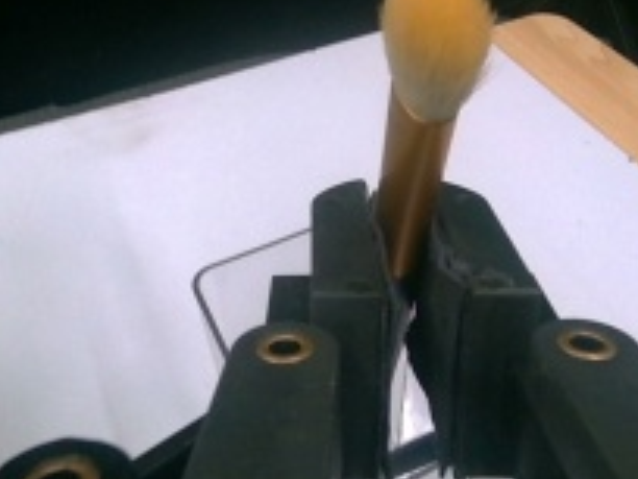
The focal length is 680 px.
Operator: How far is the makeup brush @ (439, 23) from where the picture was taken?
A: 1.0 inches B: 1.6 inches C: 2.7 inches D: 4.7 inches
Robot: C
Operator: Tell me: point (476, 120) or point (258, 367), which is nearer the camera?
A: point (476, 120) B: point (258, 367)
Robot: B
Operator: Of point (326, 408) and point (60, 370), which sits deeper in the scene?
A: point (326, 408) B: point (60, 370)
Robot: B
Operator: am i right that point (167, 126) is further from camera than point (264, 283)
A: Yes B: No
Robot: A
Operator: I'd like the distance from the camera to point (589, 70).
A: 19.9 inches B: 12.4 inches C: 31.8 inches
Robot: A
